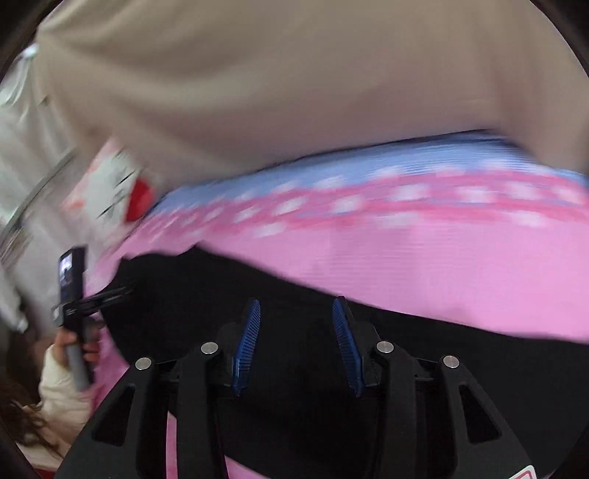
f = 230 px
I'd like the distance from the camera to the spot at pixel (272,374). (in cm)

About 15.1 cm.

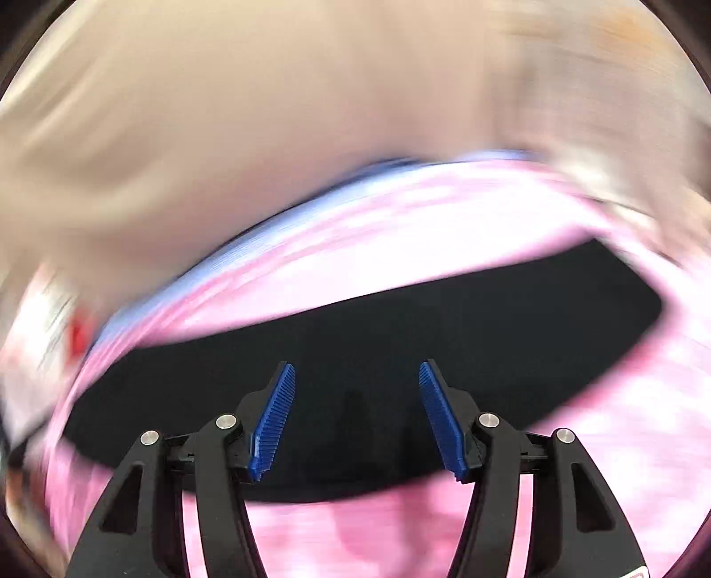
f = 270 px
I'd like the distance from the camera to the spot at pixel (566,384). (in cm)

About 11.1 cm.

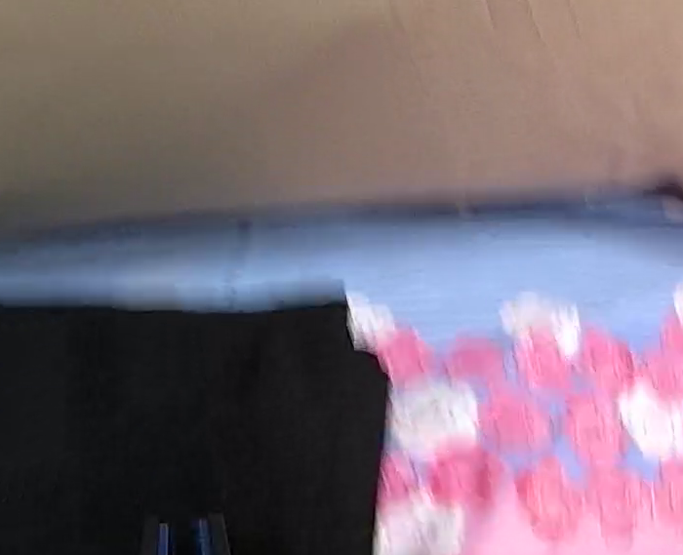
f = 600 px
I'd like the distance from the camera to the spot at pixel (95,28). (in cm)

About 19.7 cm.

